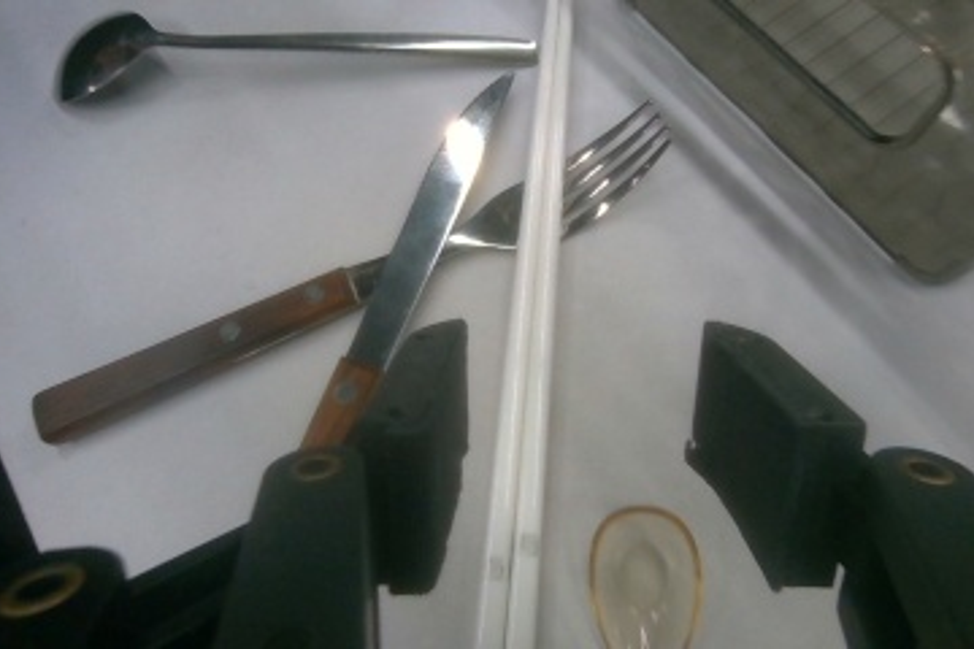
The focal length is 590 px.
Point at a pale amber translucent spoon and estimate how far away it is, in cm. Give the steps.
Position in the image: (645, 574)
Edge pixels: (591, 577), (702, 577)
Apparent size = 702 - 591 = 111 px
Physical size ~ 2.8 cm
Distance = focal length * physical size / apparent size = 590 * 2.8 / 111 = 14.9 cm
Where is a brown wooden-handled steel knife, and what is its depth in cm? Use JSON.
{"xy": [409, 271], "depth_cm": 17.6}
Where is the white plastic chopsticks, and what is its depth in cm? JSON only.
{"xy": [531, 339], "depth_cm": 17.4}
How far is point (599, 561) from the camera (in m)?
0.154
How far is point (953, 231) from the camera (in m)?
0.146
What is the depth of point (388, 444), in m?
0.070
